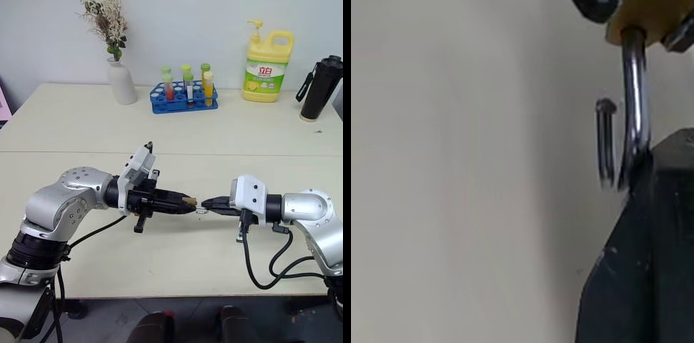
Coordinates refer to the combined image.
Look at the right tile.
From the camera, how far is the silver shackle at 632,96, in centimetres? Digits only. 9.4
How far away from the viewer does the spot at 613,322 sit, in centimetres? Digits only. 6.5
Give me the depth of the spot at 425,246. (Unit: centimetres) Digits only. 20.7
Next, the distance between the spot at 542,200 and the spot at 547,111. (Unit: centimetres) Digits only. 3.7
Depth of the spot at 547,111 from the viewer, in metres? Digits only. 0.242
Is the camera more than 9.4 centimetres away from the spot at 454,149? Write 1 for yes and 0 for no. 1
